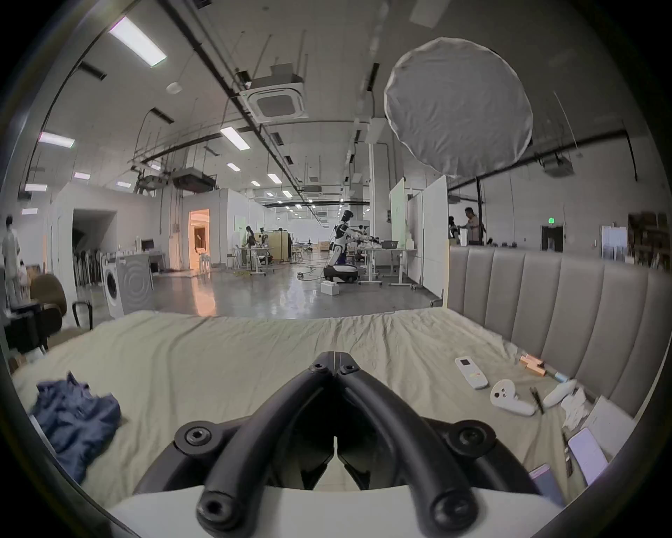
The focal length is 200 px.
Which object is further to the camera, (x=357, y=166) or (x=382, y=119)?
(x=357, y=166)

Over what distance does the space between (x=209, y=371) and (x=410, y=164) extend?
755.5 centimetres

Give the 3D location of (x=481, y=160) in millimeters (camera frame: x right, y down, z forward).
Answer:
(811, -609, 807)

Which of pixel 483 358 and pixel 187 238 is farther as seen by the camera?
pixel 187 238

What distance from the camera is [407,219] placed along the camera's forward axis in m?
4.034

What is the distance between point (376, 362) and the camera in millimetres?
565

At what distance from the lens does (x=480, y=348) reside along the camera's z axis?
0.541 m

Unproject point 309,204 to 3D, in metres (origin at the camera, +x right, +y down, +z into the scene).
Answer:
(-1.004, -2.463, 7.216)

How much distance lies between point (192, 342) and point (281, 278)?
14.011ft

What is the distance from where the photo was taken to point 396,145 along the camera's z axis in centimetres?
551.2

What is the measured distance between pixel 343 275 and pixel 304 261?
3.335 m

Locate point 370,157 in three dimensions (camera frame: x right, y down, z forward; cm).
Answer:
(109.3, -358.2, 570.0)

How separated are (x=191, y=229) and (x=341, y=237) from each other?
621.0 cm

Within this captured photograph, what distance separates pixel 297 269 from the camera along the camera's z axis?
19.689 feet

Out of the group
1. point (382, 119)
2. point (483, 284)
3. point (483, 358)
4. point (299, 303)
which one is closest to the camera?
point (483, 358)

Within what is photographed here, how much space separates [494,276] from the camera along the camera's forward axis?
0.626m

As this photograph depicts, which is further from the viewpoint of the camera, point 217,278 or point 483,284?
point 217,278

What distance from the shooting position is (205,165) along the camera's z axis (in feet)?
18.713

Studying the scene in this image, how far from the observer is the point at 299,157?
7.092m

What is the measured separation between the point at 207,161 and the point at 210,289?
5.254 meters

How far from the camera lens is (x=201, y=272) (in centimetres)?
563.0

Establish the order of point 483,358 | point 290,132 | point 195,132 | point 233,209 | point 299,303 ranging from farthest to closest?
1. point 233,209
2. point 290,132
3. point 195,132
4. point 299,303
5. point 483,358

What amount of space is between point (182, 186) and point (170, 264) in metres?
2.818
